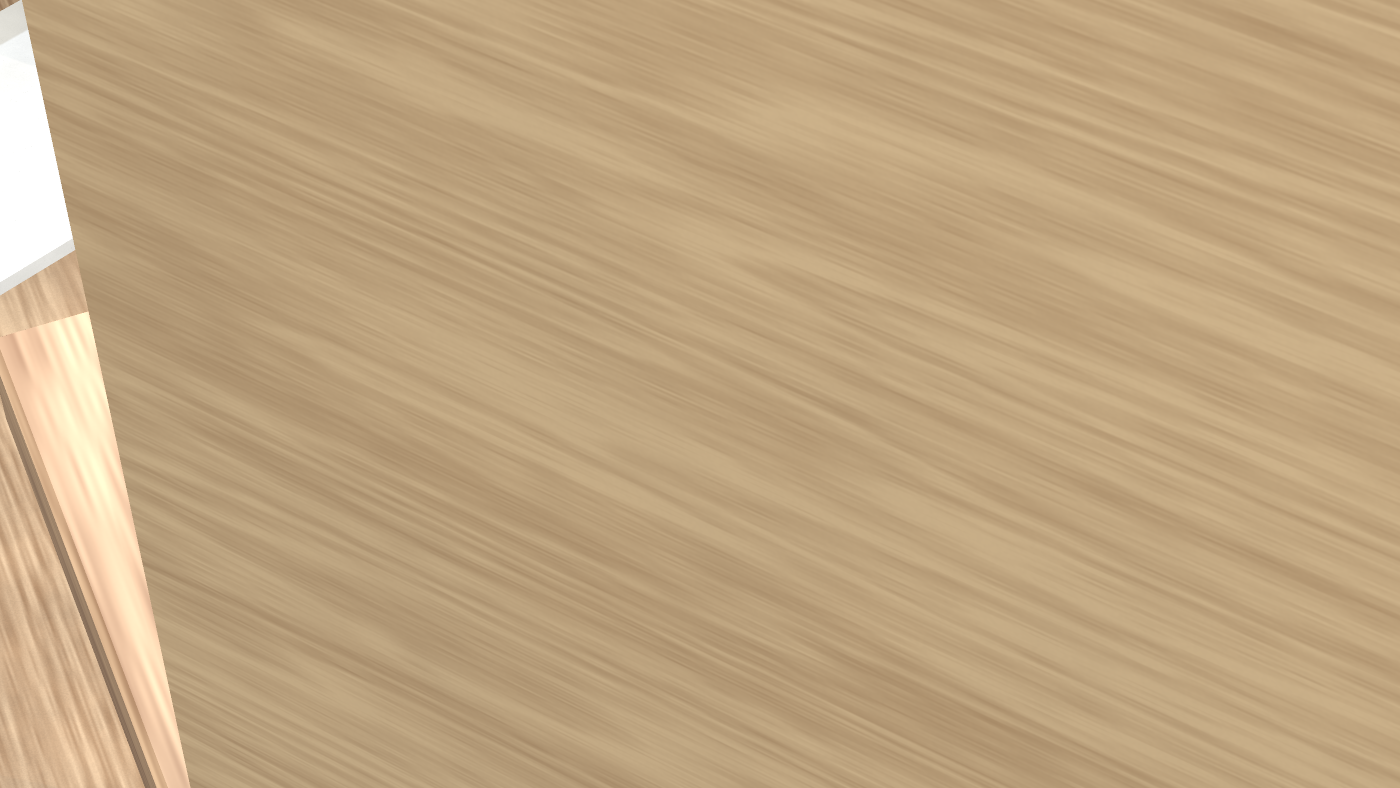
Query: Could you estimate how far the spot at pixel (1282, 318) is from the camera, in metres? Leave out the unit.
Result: 0.433
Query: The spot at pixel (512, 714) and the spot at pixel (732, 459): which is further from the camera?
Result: spot at pixel (512, 714)
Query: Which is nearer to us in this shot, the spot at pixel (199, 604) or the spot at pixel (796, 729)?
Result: spot at pixel (796, 729)
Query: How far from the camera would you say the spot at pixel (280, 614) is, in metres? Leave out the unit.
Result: 0.621
